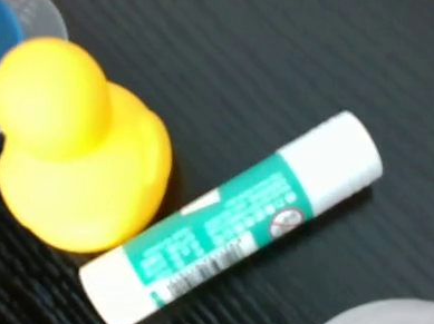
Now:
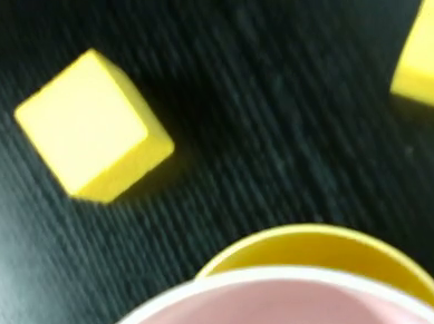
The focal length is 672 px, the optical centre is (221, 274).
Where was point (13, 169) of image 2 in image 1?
out of view
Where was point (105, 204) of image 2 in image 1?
out of view
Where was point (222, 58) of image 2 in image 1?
out of view
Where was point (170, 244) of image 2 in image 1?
out of view
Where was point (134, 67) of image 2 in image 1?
out of view
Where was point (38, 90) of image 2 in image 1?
out of view
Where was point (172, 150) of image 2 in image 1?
out of view
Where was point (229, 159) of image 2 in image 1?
out of view
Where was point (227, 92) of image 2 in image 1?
out of view
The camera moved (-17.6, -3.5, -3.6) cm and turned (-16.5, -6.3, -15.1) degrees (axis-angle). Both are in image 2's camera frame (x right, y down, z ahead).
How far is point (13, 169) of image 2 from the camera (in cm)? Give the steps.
In image 1: out of view, so can't triangulate
Depth ≈ 27.7 cm
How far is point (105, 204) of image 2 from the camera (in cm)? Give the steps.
In image 1: out of view, so can't triangulate
Depth ≈ 27.1 cm
